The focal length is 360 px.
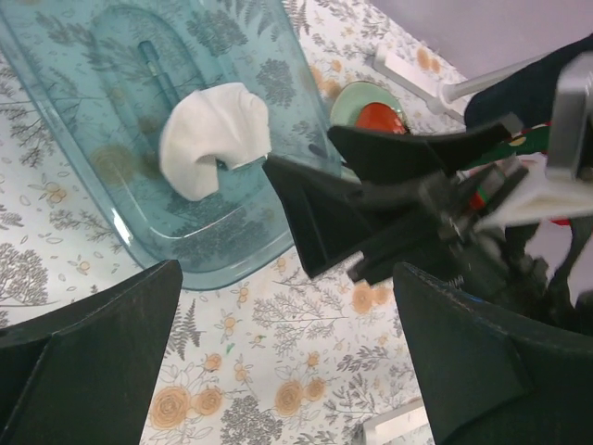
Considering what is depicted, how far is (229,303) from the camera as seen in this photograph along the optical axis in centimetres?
39.9

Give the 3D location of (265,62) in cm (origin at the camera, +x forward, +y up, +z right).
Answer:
(44.9, 20.2, -2.9)

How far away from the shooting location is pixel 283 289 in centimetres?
44.3

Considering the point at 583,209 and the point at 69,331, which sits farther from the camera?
the point at 583,209

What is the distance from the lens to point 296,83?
47.6 cm

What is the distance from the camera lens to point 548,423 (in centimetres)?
6.4

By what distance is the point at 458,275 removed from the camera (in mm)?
171

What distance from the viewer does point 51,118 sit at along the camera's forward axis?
0.309 m

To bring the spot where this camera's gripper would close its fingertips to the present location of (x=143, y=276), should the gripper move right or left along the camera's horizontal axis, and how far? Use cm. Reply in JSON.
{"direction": "left", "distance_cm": 4.7}

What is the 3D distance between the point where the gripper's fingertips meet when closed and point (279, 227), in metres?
0.296

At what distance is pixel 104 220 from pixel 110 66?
146 mm

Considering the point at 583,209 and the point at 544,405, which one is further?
the point at 583,209

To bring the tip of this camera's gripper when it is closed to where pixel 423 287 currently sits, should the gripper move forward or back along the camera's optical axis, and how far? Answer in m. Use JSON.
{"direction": "back", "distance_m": 0.033}

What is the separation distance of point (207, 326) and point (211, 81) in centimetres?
26.8

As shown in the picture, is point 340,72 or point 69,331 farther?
point 340,72

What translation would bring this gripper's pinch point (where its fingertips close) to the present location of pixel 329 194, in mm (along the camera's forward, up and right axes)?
(47, 35, 23)

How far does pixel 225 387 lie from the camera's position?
38.9 cm

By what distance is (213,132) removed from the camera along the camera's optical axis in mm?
370

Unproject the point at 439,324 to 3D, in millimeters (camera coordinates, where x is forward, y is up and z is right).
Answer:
(105, -28, 44)

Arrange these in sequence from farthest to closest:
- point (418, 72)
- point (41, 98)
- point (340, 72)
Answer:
point (418, 72) > point (340, 72) > point (41, 98)

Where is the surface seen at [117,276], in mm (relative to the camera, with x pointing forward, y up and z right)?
(333, -47, -158)

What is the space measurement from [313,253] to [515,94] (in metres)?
0.373

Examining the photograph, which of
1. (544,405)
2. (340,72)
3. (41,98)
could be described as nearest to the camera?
(544,405)

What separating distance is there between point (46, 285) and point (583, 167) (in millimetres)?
360

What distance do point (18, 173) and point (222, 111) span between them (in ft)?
0.642

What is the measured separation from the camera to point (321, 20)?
0.511 metres

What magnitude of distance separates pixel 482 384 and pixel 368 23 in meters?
0.613
